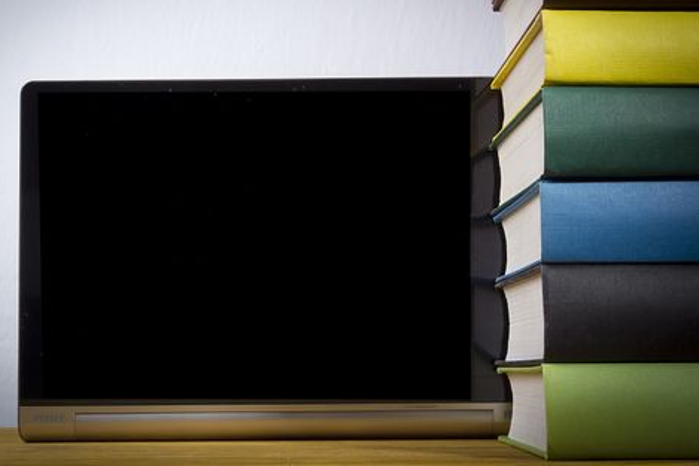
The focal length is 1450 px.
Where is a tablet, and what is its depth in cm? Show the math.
Pixel: (257, 261)
Edge pixels: (20, 256), (498, 265)
Size in the image = √((498 - 20)² + (265 - 256)²) = 478 px
Actual size ≈ 24.6 cm
Depth = focal length · actual size / size in the image = 1450 · 24.6 / 478 = 74.6 cm
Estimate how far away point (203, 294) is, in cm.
74.4
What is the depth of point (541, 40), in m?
0.659
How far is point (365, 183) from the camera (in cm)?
75.0
